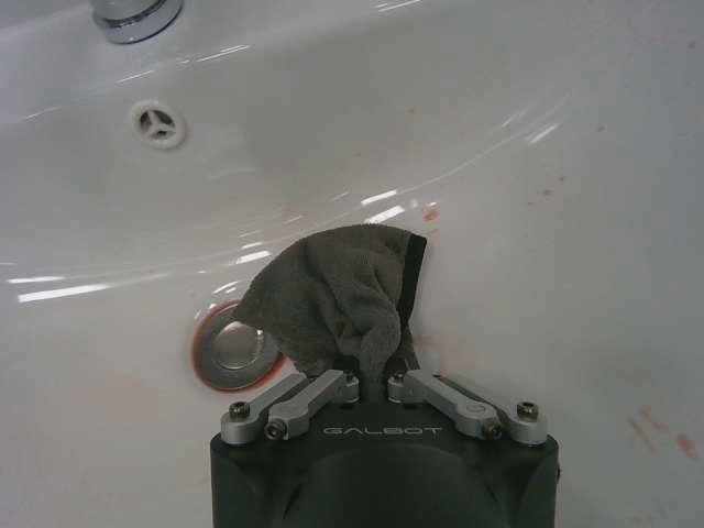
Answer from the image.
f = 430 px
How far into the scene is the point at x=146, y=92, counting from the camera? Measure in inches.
About 8.9 inches.
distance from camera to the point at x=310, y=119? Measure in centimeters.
About 23.8 centimeters.
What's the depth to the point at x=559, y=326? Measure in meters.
About 0.220 meters.
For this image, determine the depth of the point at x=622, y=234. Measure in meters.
About 0.220 meters.
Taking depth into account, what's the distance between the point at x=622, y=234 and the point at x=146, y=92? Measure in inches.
About 10.3 inches.
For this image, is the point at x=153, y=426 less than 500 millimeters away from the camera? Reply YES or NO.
YES.
